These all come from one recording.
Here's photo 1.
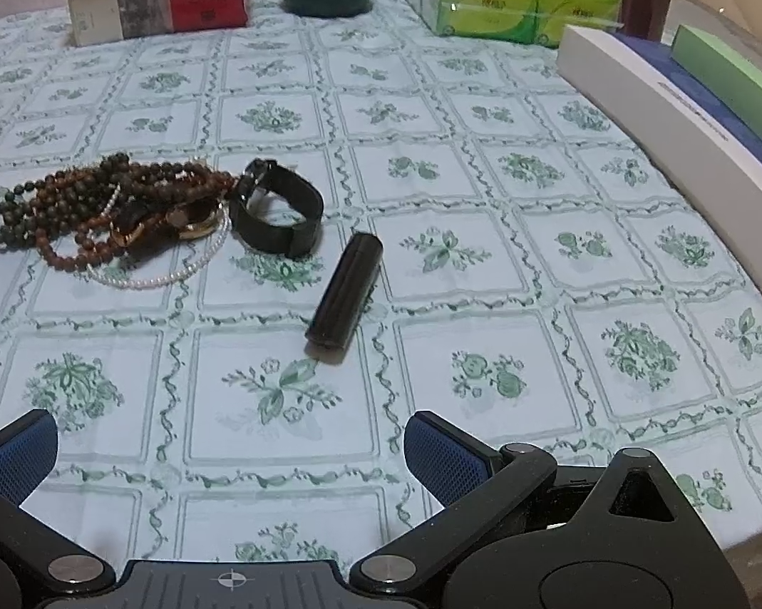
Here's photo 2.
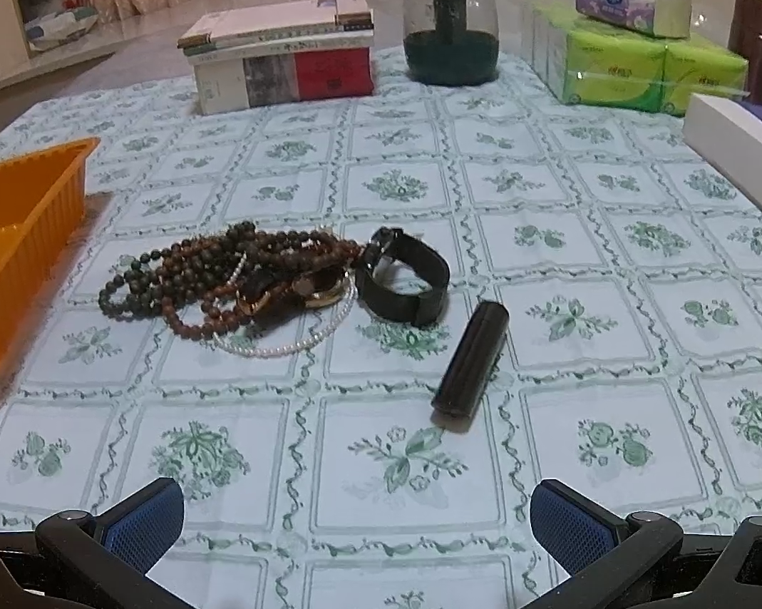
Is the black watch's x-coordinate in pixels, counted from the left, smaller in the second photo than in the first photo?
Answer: no
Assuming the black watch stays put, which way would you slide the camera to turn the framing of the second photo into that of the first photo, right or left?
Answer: right
